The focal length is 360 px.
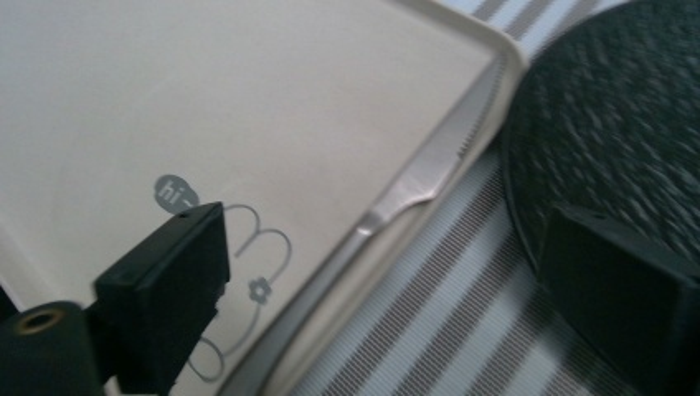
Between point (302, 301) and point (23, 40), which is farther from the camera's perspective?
point (23, 40)

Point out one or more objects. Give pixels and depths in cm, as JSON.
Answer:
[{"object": "dark mat", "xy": [611, 108], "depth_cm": 17.3}, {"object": "metal knife", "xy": [413, 188], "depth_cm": 18.4}]

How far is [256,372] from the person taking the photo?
159 mm

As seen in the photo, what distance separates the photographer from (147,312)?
0.06m

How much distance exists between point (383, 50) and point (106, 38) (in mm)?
191

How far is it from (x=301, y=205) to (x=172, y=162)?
81 mm

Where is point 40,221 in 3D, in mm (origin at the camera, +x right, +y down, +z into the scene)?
(-171, 14, 198)

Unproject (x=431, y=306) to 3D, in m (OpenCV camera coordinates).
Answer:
(0.038, 0.050, 0.163)

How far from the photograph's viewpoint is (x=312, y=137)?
0.20 meters

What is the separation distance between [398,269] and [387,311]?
0.065ft

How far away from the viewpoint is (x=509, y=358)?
152mm

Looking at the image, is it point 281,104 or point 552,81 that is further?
point 281,104

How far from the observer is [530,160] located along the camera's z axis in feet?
0.53

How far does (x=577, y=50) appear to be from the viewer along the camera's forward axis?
17.9 centimetres

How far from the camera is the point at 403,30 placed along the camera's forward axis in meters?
0.22

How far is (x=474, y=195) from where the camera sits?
18.0 cm

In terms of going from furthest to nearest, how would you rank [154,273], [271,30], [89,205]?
[271,30] → [89,205] → [154,273]

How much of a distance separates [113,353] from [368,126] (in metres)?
0.16
